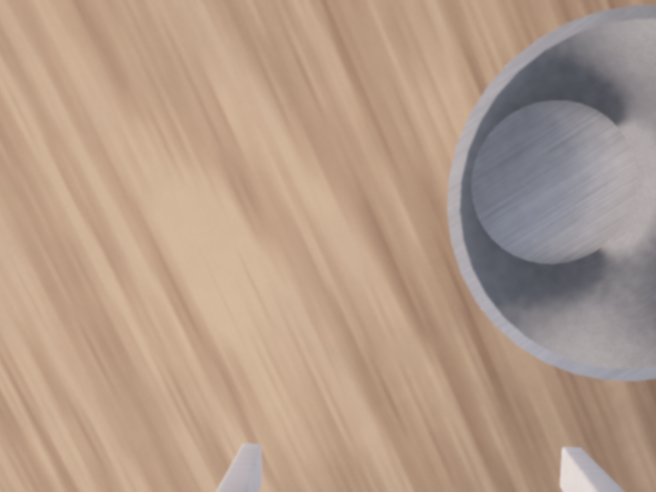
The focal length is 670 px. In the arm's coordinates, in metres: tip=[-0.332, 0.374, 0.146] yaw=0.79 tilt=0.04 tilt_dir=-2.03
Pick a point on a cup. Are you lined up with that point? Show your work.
Cup: at (624, 194)
Spot straight below the gripper: (396, 345)
Offset right in the image ≈ 0.077 m
Offset up in the image ≈ 0.056 m
Image right, in the arm's axes = (cos(yaw), sin(yaw)) = (cos(0.79), sin(0.79)) = (0.704, 0.710)
Image up, in the arm's axes = (-sin(yaw), cos(yaw)) = (-0.710, 0.704)
Move = offset right · image right + offset up · image up = 0.077 · (0.704, 0.710) + 0.056 · (-0.710, 0.704) = (0.014, 0.094) m
Goal = tip + move = (-0.332, 0.374) + (0.014, 0.094) = (-0.318, 0.468) m
Distance to move = √(0.014² + 0.094²) = 0.095 m
Lined up (within 0.02 m)? 0.095 ≥ 0.02, so no
